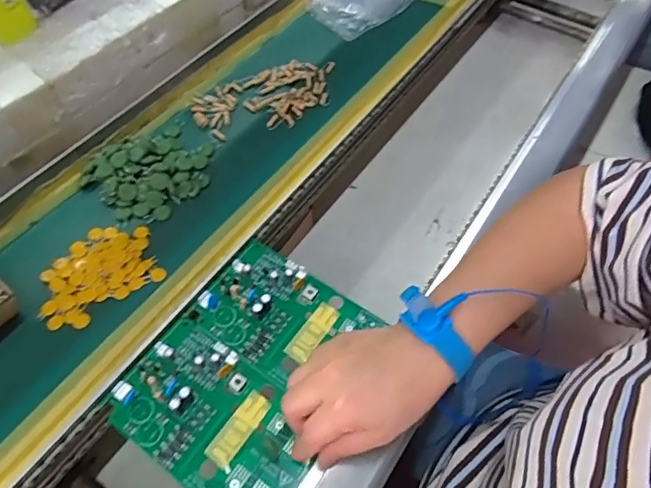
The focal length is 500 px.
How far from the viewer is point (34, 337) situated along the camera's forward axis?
1.357 feet

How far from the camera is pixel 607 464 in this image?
25.5cm

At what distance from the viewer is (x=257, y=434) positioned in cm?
38.4

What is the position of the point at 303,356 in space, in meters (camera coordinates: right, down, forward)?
(-0.019, 0.094, 0.421)

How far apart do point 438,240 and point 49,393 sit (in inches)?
17.27

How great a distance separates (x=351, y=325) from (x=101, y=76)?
40.5cm

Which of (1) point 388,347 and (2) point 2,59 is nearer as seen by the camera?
(1) point 388,347

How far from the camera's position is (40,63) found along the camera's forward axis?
0.52m

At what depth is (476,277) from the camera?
0.40 m

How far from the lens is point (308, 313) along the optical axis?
1.440ft

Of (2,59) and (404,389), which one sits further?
(2,59)

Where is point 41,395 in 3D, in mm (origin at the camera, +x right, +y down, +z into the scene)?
(-222, 118, 390)

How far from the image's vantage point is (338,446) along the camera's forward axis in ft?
1.14

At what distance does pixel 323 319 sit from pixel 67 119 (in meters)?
0.37

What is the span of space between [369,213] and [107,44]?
1.189 ft

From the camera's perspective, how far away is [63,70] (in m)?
0.52

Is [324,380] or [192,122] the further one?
[192,122]

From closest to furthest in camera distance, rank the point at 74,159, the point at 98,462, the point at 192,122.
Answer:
the point at 98,462 → the point at 74,159 → the point at 192,122

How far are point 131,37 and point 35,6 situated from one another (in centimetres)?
10.3

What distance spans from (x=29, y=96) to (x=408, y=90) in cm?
44.4

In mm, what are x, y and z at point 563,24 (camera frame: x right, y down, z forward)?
(392, -361, 824)

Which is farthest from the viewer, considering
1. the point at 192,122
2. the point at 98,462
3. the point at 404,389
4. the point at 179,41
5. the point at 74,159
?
the point at 179,41

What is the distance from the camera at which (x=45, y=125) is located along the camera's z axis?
53.2 centimetres
